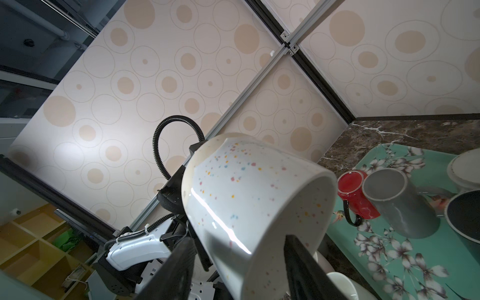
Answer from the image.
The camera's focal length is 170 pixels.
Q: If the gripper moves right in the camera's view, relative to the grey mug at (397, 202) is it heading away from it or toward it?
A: Toward it
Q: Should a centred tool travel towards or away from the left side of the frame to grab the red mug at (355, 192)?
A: Away from
